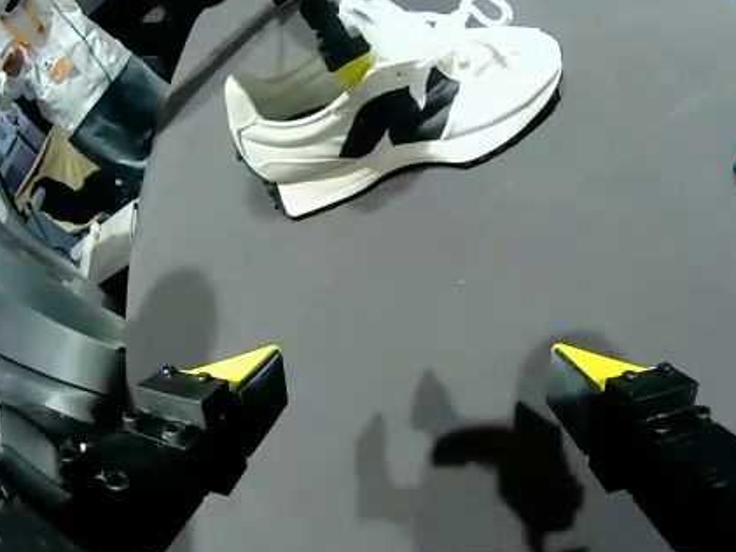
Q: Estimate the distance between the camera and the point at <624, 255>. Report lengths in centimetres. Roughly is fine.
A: Seen from the camera, the point at <624, 255> lies at a depth of 21 cm.
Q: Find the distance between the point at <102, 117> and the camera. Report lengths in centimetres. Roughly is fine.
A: The distance from the camera to the point at <102, 117> comes out to 91 cm.
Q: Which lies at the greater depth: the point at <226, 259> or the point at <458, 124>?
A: Of the point at <226, 259> and the point at <458, 124>, the more remote from the camera is the point at <226, 259>.
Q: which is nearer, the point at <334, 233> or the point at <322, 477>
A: Between the point at <322, 477> and the point at <334, 233>, the nearer to the camera turns out to be the point at <322, 477>.
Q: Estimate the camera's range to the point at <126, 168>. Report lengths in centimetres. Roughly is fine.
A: The estimated depth of the point at <126, 168> from the camera is 104 cm.
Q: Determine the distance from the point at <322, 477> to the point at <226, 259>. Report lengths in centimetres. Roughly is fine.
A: Between the point at <322, 477> and the point at <226, 259>, the distance is 21 cm.
